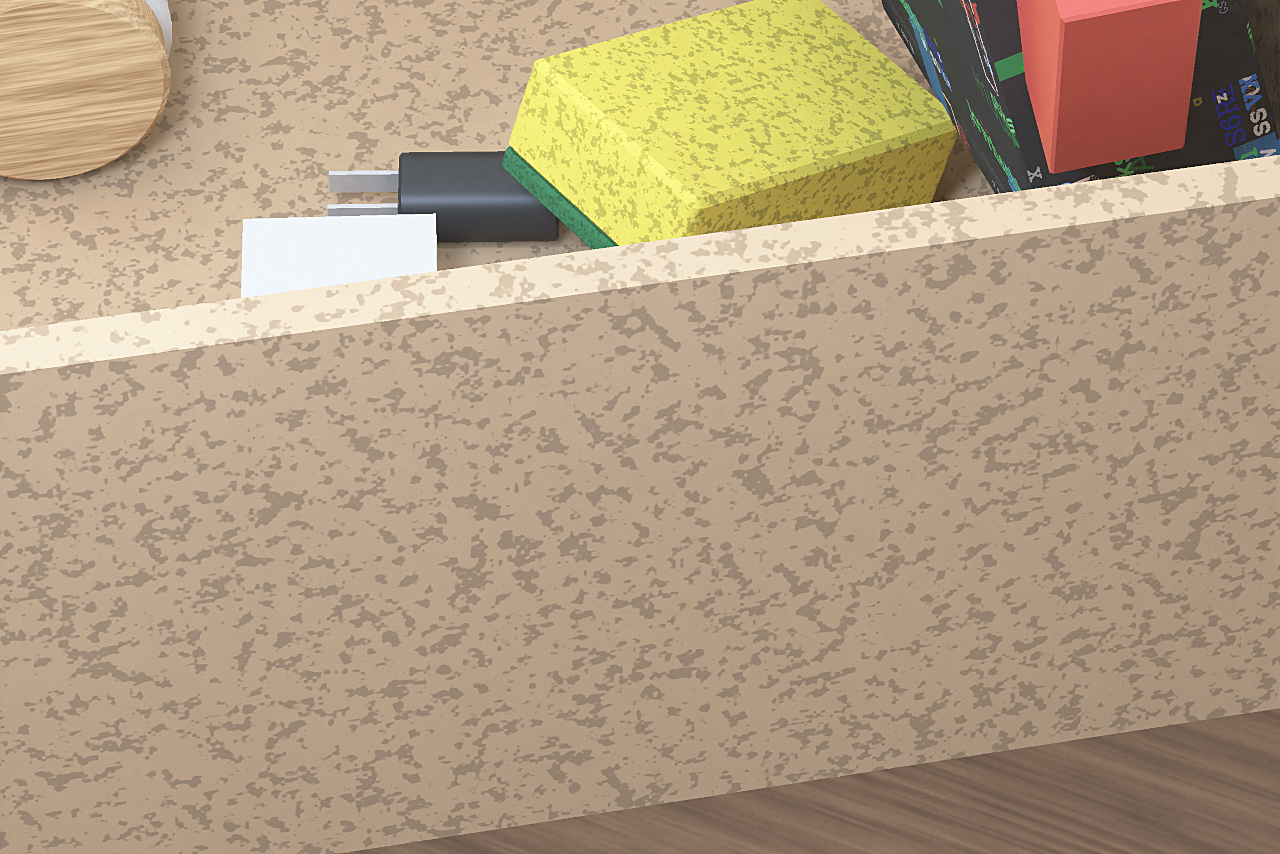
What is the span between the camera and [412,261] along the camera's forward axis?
1.171 m

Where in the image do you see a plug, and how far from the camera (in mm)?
(454,196), 1208 mm

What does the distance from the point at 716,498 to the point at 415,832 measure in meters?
0.121

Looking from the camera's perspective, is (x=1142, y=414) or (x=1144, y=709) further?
(x=1144, y=709)

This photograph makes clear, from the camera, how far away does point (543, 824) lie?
109.0cm

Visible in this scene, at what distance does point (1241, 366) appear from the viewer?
102.6cm

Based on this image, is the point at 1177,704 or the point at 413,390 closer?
the point at 413,390

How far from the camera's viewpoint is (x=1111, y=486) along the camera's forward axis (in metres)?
1.046

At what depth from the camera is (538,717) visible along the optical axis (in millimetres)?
1063

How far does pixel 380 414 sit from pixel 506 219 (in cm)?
23.3

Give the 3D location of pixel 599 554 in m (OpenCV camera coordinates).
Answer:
(-0.009, 0.028, 1.028)

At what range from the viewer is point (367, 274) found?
3.831 feet

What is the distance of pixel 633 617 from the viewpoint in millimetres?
1045

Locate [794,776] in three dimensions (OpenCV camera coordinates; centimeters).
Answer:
(3.6, 8.2, 109.7)

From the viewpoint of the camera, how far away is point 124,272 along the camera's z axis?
1.214 meters

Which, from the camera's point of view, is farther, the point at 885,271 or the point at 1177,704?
the point at 1177,704

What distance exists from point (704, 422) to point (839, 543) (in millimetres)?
55

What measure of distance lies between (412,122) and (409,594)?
258mm
